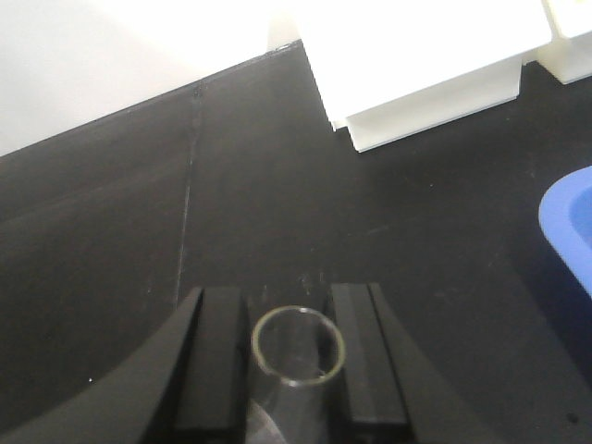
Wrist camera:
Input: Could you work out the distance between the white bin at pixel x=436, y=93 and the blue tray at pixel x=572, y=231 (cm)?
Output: 14.9 cm.
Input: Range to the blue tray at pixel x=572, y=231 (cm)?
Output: 22.3 cm.
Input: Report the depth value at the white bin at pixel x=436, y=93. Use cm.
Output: 33.4 cm.
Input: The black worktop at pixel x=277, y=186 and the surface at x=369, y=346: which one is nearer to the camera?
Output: The surface at x=369, y=346.
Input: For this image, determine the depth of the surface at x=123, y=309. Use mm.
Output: 346 mm.
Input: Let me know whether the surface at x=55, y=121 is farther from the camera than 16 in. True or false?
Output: True.
